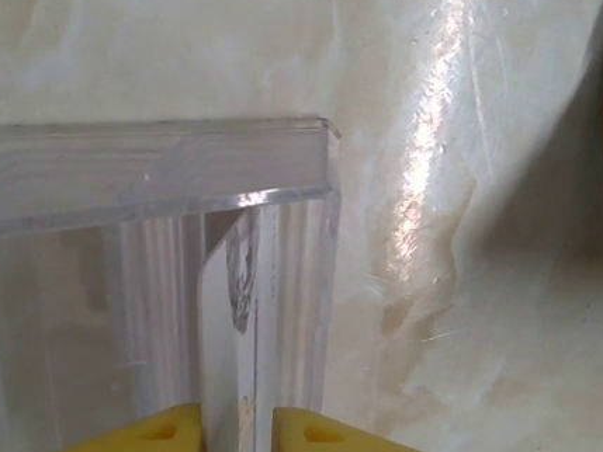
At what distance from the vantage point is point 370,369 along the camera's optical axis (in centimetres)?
15.7

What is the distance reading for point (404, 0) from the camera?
0.124 metres

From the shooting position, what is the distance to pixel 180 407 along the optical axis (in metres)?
0.085

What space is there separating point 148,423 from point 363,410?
3.70 inches

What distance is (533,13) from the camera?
135 millimetres

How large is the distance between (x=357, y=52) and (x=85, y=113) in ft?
0.199

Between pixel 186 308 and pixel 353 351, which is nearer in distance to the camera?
pixel 186 308

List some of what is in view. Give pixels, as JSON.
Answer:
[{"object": "clear tray", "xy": [79, 150]}]

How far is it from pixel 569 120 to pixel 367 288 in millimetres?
67

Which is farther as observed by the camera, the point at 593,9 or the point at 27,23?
the point at 593,9

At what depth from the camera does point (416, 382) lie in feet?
0.537

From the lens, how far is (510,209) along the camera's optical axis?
0.153 meters

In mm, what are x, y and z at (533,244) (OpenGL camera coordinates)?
(63, -5, -159)

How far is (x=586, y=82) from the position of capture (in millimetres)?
147

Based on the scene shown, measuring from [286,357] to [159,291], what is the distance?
40mm

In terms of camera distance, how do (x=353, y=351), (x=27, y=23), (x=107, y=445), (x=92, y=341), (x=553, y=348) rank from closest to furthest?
(x=107, y=445), (x=27, y=23), (x=92, y=341), (x=353, y=351), (x=553, y=348)

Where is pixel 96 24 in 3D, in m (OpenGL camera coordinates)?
(-0.041, 0.040, -0.106)

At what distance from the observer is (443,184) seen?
0.471ft
